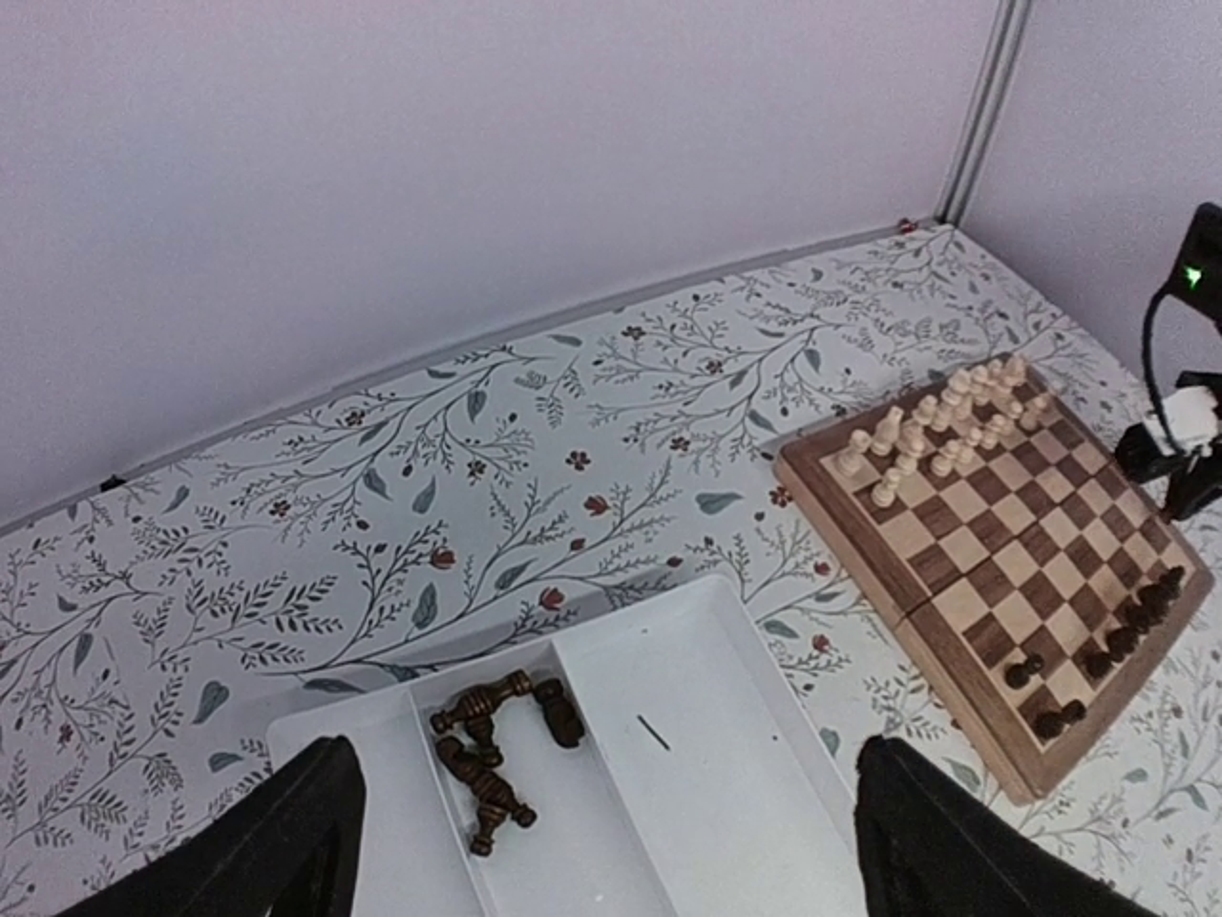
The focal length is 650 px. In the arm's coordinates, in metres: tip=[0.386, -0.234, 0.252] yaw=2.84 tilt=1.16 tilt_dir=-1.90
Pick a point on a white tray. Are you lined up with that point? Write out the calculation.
White tray: at (728, 822)
Where the gripper would land if lowered straight down: (583, 875)
Gap right in the image ≈ 0.074 m
Gap up in the image ≈ 0.027 m
Image right, in the arm's axes = (cos(yaw), sin(yaw)) = (cos(2.84), sin(2.84)) = (-0.955, 0.297)
Image up, in the arm's axes = (-sin(yaw), cos(yaw)) = (-0.297, -0.955)
Move = gap right · image right + gap up · image up = 0.074 · (-0.955, 0.297) + 0.027 · (-0.297, -0.955) = (-0.079, -0.004) m
New position = tip + move = (0.386, -0.234) + (-0.079, -0.004) = (0.307, -0.238) m
Distance to move = √((-0.079)² + (-0.004)²) = 0.079 m
Lined up (within 0.02 m)? 0.079 ≥ 0.02, so no
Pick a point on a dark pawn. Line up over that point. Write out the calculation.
Dark pawn: at (566, 726)
Where the gripper would land if lowered straight down: (583, 875)
Gap right in the image ≈ -0.010 m
Gap up in the image ≈ 0.079 m
Image right, in the arm's axes = (cos(yaw), sin(yaw)) = (cos(2.84), sin(2.84)) = (-0.955, 0.297)
Image up, in the arm's axes = (-sin(yaw), cos(yaw)) = (-0.297, -0.955)
Move = gap right · image right + gap up · image up = -0.010 · (-0.955, 0.297) + 0.079 · (-0.297, -0.955) = (-0.014, -0.078) m
New position = tip + move = (0.386, -0.234) + (-0.014, -0.078) = (0.372, -0.312) m
Distance to move = √((-0.014)² + (-0.078)²) = 0.079 m
Already lined up (within 0.02 m)? 0.079 ≥ 0.02, so no
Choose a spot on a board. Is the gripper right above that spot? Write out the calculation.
Board: at (999, 562)
Where the gripper would land if lowered straight down: (583, 875)
Gap right in the image ≈ 0.272 m
Gap up in the image ≈ 0.167 m
Image right, in the arm's axes = (cos(yaw), sin(yaw)) = (cos(2.84), sin(2.84)) = (-0.955, 0.297)
Image up, in the arm's axes = (-sin(yaw), cos(yaw)) = (-0.297, -0.955)
Move = gap right · image right + gap up · image up = 0.272 · (-0.955, 0.297) + 0.167 · (-0.297, -0.955) = (-0.309, -0.079) m
New position = tip + move = (0.386, -0.234) + (-0.309, -0.079) = (0.077, -0.313) m
Distance to move = √((-0.309)² + (-0.079)²) = 0.319 m
Lined up (within 0.02 m)? 0.319 ≥ 0.02, so no
